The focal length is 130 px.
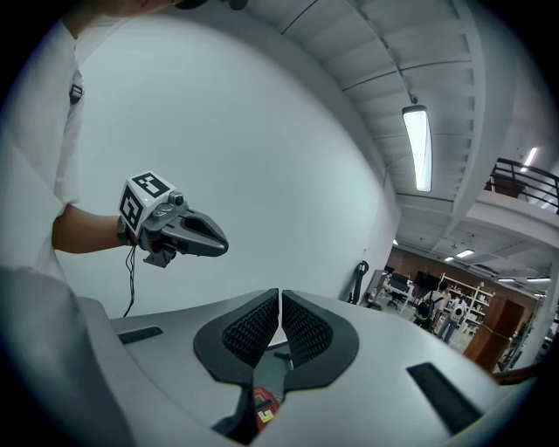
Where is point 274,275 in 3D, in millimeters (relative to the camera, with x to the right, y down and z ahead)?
(-44, 345, 845)

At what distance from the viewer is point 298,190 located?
79.9 cm

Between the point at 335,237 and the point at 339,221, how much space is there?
0.497ft

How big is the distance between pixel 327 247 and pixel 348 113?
123.2 centimetres

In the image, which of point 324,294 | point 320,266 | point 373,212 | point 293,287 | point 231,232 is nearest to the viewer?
point 231,232

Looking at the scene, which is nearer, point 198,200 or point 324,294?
point 198,200

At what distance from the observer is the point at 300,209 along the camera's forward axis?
2.769 ft

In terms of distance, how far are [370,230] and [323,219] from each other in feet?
3.464

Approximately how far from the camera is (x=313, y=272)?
1.061m

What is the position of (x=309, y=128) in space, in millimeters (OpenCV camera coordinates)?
(185, -623, 746)

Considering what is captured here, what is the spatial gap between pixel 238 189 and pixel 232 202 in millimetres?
69

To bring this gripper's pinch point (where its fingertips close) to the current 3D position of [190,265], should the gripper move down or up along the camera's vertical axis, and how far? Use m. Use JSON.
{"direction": "down", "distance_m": 0.152}

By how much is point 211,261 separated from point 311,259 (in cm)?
71.7

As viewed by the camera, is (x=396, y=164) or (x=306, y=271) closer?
(x=306, y=271)

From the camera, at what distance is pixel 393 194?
193.4 cm

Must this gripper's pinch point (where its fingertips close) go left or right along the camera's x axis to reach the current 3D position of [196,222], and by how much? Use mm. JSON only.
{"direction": "left", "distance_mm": 139}

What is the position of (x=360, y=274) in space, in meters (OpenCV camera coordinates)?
(0.975, 0.629, 1.430)

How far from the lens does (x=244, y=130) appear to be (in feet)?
1.828

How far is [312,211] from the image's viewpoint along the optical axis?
2.960 feet

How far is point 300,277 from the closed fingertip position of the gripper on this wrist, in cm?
96.0

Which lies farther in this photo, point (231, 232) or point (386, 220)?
point (386, 220)

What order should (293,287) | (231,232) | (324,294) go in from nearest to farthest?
(231,232), (293,287), (324,294)

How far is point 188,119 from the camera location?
0.414 m

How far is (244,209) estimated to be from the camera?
0.649m

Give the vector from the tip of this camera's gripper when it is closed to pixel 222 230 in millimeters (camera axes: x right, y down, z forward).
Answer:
(-279, -22, 501)

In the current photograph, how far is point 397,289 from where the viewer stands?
3.379 metres

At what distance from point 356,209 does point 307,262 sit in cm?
76.5
